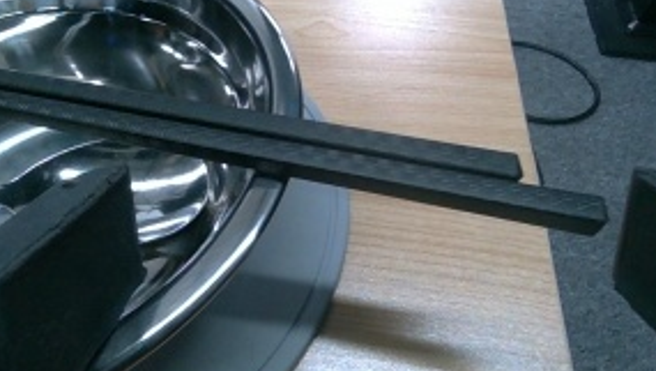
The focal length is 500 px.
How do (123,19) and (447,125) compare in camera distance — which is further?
(447,125)

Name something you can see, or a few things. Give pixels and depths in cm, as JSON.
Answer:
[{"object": "steel bowl", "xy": [192, 8], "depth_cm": 14.2}]

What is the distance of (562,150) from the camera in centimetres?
98.2

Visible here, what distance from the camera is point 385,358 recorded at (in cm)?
13.1

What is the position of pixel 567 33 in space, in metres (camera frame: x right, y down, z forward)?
(0.582, -0.370, 1.187)

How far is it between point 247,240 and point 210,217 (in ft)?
0.15

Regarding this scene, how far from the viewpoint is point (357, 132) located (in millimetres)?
91

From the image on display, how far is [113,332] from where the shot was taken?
7.6 centimetres

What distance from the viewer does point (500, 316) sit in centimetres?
13.7

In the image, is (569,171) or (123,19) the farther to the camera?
(569,171)

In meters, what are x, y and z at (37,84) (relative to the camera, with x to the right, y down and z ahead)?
(-0.055, -0.019, 0.094)

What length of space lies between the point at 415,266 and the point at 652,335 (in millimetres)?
819

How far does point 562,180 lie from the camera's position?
0.94 m

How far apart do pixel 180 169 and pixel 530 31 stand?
123.5cm

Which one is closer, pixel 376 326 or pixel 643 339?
pixel 376 326

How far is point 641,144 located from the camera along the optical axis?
99.6 centimetres

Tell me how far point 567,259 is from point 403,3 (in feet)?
2.50

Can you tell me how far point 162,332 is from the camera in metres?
0.08
